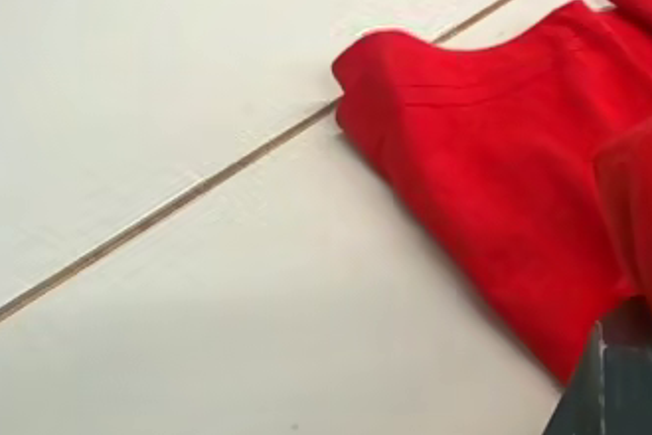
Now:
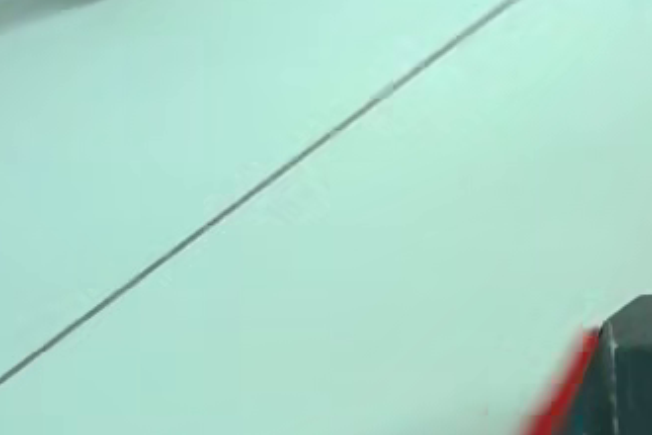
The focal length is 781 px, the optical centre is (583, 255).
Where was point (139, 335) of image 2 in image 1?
[149, 291]
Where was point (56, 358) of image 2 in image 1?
[27, 302]
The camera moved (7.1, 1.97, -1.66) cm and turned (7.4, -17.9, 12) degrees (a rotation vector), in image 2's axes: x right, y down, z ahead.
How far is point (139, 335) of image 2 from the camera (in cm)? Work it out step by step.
In image 1: (149, 291)
Lens distortion: small
With the camera's turn undone = (149, 291) rotated by (-7.4, 17.9, -12) degrees = (447, 442)
Shift in x = 447 - 139 = 308 px
Pixels from centre = 447 - 583 = -136 px
Depth = (focal length × move right - pixels from centre × move ahead) / shift = (781 × 7.1 - (-136) × (-1.66)) / 308 = (5545.1 - 225.76) / 308 = 5319.34 / 308 = 17.3 cm
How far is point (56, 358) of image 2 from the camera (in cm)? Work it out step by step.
In image 1: (27, 302)
Lens distortion: too large to triangulate
Depth ≈ 17.2 cm
